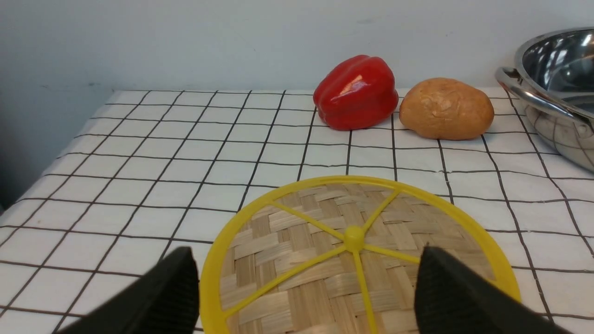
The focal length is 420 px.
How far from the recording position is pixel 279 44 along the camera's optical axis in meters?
0.533

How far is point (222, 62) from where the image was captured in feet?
1.815

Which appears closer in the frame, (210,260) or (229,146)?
(210,260)

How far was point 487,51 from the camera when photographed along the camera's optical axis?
0.525 meters

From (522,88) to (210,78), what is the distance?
0.375m

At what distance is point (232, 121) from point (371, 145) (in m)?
0.169

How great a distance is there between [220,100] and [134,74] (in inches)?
5.14

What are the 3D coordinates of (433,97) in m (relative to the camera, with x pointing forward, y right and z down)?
(0.419, 0.134, -0.075)

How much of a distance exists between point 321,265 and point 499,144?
0.263 meters

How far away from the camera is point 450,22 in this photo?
508mm

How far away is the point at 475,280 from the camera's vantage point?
0.311 feet

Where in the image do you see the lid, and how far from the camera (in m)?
[325, 218], 0.320 m

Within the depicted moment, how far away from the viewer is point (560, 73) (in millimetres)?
478

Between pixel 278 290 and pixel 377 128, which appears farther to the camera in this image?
pixel 377 128

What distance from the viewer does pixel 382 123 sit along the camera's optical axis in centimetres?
47.8

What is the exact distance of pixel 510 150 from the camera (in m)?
0.424

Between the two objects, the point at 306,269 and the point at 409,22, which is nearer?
the point at 306,269

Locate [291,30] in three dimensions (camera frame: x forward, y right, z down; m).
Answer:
(0.523, -0.009, -0.176)
